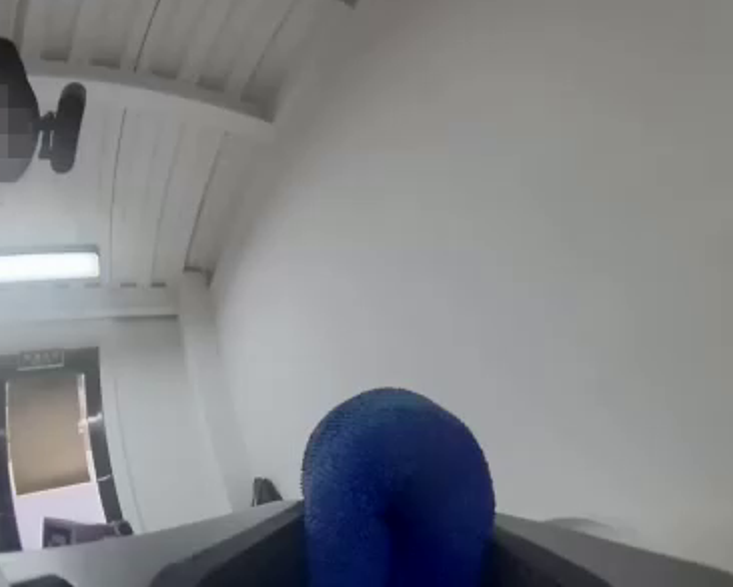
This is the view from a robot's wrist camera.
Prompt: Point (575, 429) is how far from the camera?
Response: 36.2 centimeters

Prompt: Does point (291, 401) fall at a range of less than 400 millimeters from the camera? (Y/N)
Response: N

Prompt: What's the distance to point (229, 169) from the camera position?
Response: 160.4 centimeters

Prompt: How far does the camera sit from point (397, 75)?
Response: 77.3 centimeters

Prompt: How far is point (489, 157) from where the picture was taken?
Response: 54.1 centimeters

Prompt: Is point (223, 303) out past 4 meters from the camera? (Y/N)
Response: N

